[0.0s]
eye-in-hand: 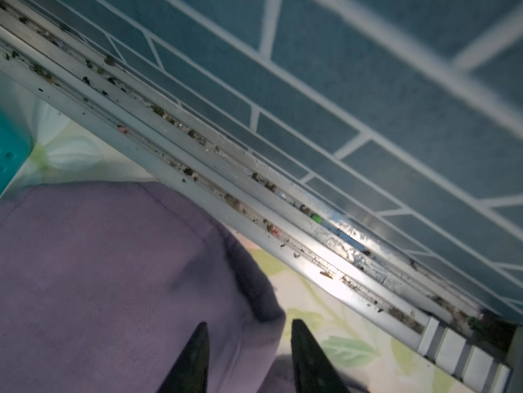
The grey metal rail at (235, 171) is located 16.8 centimeters from the end effector's fingertips.
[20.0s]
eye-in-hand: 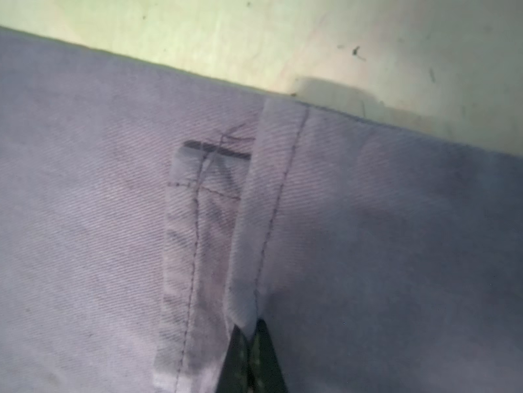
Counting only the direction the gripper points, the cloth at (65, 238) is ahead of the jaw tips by 2.4 centimeters.
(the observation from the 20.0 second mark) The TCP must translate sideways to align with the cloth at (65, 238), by 8.4 centimeters left.
